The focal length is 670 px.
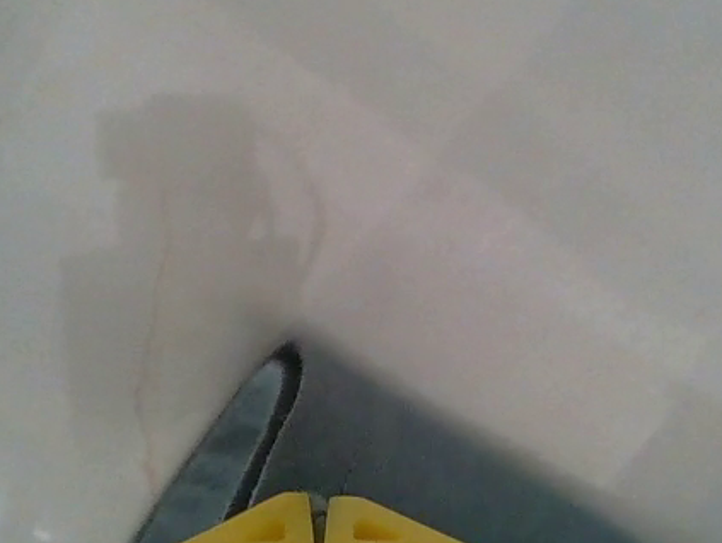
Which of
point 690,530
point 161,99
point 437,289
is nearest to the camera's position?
point 161,99

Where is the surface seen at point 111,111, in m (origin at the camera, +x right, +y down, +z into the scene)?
(-0.050, -0.032, 0.131)

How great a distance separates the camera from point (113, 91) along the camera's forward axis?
130mm

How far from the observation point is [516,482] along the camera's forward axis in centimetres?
16.9

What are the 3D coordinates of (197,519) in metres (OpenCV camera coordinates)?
(-0.035, 0.053, 0.141)

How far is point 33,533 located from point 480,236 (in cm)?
12.0

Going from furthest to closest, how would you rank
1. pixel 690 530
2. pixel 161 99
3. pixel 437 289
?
pixel 690 530 > pixel 437 289 > pixel 161 99

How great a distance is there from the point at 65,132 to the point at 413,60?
2.89 inches

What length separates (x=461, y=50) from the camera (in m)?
0.147

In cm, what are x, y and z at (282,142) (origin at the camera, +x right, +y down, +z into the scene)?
(-1.7, -2.7, 14.1)

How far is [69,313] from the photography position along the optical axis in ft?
0.443

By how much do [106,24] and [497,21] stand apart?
8.2 centimetres

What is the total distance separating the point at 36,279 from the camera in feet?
0.435

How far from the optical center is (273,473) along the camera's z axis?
0.498ft

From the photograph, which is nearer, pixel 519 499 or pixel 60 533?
pixel 60 533

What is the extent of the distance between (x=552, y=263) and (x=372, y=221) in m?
0.045

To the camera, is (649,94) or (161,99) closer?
(161,99)

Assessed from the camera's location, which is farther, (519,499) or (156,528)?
(519,499)

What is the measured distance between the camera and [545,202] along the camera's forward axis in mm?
159

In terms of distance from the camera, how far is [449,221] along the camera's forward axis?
15.3 cm

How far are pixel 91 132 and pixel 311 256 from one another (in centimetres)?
5.2

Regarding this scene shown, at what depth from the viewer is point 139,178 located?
0.134m
